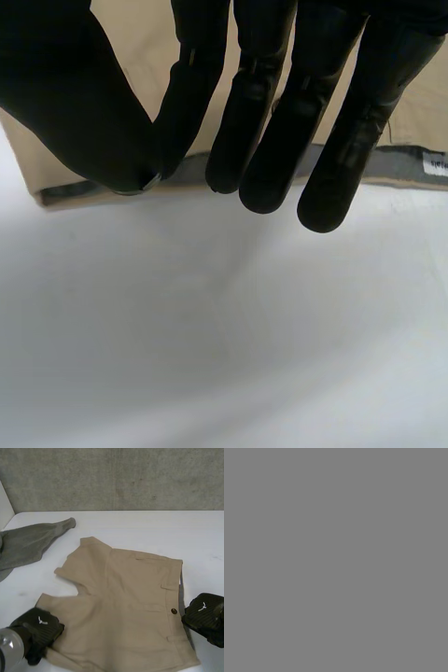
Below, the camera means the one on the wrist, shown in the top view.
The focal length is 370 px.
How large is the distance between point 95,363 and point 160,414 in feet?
0.133

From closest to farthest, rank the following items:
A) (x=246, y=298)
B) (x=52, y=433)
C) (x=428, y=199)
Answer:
(x=52, y=433) → (x=246, y=298) → (x=428, y=199)

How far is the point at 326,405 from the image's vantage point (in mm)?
206

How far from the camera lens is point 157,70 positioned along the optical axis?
0.223 meters

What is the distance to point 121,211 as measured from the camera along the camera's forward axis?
0.635ft

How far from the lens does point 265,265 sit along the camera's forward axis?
21.3 cm

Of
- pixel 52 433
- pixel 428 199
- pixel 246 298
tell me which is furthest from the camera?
pixel 428 199

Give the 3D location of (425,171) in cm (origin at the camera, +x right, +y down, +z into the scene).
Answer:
(14.9, -3.8, 27.5)

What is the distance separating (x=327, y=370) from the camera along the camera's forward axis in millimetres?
211

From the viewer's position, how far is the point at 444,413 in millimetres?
231

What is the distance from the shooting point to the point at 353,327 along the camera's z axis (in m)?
0.223

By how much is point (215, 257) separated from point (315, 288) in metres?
0.063

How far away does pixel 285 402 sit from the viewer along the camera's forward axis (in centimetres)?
19.9

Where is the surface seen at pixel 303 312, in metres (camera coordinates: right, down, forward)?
(0.046, 0.051, 0.214)

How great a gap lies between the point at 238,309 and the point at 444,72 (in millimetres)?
272

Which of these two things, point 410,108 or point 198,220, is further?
point 410,108

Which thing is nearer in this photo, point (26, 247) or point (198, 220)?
point (26, 247)

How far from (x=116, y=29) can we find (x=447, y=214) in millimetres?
259

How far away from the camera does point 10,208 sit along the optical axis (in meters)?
0.174

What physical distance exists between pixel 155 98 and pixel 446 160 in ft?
0.729

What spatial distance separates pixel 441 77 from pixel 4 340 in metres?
0.361

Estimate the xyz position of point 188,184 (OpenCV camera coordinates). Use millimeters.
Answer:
(-20, -22, 208)
